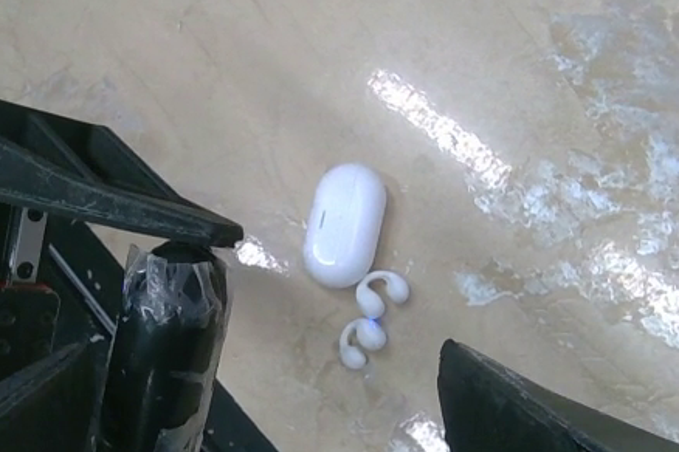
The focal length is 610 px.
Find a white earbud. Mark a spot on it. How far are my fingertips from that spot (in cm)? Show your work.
Where the fingertips would meet: at (263, 355), depth ~ 14.9 cm
White earbud: at (372, 307), depth ~ 31.7 cm
Ahead = object depth - fingertip depth = 31.7 - 14.9 = 16.8 cm
Right of the fingertips ~ 5.5 cm
Down from the fingertips ~ -0.5 cm
Distance = sqrt(ahead**2 + right**2 + down**2) = sqrt(16.8**2 + 5.5**2 + (-0.5)**2) = 17.7 cm
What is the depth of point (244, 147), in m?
0.374
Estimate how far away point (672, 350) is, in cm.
26.8
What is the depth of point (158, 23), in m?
0.413
